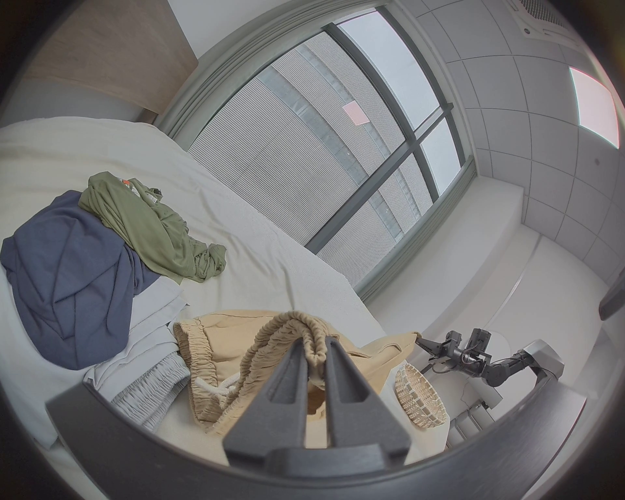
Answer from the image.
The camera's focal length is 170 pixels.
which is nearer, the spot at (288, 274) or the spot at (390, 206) The spot at (288, 274).
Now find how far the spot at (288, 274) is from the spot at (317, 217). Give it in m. 1.1 m.
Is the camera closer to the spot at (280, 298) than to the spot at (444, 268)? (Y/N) Y.
